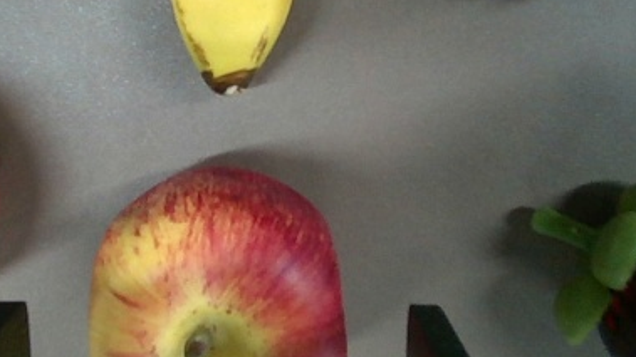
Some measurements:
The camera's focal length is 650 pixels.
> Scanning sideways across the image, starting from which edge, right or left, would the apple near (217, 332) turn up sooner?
left
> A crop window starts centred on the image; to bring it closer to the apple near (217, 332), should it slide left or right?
left
